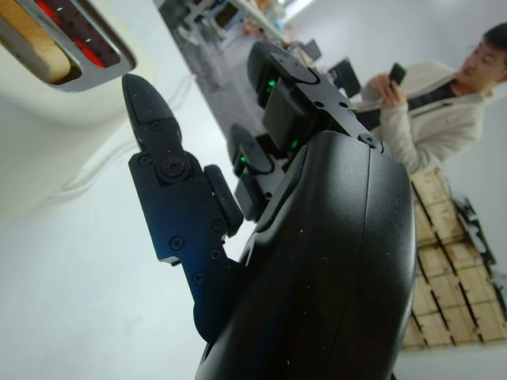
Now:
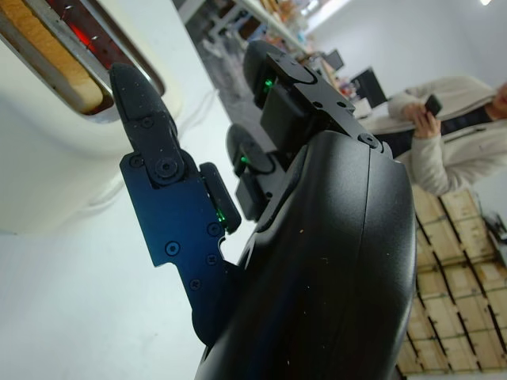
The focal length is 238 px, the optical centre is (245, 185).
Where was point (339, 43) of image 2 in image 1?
[317, 32]
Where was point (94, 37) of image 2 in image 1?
[59, 8]
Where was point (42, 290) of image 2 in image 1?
[16, 277]
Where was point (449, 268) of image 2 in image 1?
[422, 250]
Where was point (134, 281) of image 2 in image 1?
[114, 266]
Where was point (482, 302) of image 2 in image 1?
[453, 279]
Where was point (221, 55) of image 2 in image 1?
[198, 42]
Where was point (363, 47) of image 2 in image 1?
[340, 38]
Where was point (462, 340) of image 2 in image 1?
[436, 317]
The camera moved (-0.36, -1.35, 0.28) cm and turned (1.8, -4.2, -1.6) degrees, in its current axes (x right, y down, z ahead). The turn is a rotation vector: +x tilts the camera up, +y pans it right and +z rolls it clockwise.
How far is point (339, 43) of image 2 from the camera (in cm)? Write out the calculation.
Same point in image 1: (317, 32)
Lens distortion: small
Without the rotation = (317, 32) rotated by (-1.8, 4.2, 1.6) degrees = (339, 41)
Shift in y = 41 − 43 = -2 px, too small to triangulate
Depth by eye ≈ 292.9 cm
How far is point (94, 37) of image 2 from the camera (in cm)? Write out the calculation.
Same point in image 1: (59, 8)
Lens distortion: too large to triangulate
Depth by eye ≈ 16.4 cm
